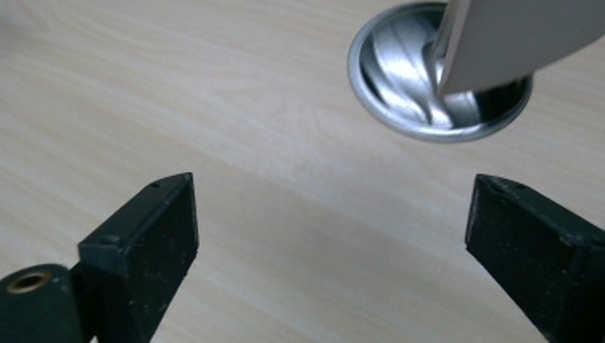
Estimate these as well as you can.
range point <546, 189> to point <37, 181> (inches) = 15.1
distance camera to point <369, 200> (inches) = 9.9
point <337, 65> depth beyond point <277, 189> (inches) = 1.7
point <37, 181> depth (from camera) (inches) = 10.9
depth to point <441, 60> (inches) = 10.9
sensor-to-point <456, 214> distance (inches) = 9.5
